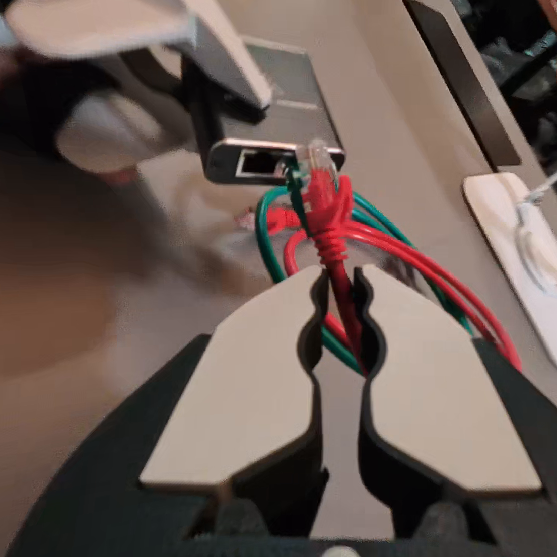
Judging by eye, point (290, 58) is 17.5 centimetres from the camera.
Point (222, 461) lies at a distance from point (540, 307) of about 42.0 centimetres.
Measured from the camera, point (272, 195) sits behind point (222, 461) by 14.3 centimetres.
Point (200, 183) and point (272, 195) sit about 4.8 centimetres from each other.
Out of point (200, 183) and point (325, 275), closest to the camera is point (325, 275).
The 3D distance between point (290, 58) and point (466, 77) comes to 47.6 centimetres.
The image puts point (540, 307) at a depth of 38.1 centimetres.
